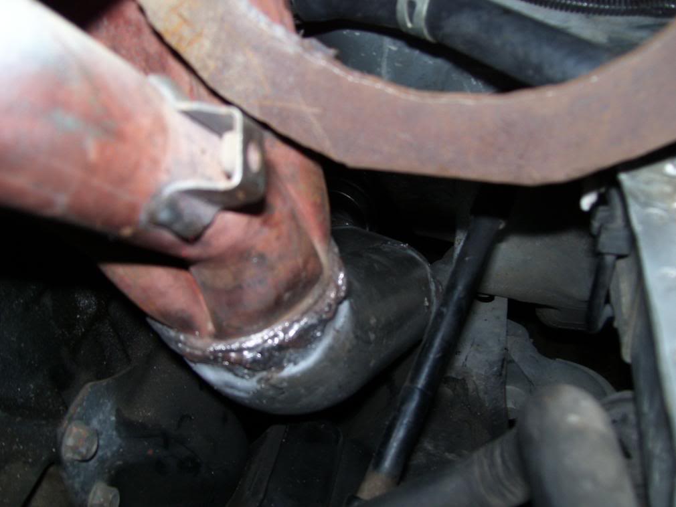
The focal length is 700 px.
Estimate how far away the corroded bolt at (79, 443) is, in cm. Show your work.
Endpoints: (79, 420), (79, 462)
True span ≈ 2.4 cm
Span in pixels = 462 − 420 = 42 px
Depth = focal length × true span / span in pixels = 700 × 2.4 / 42 = 40.0 cm
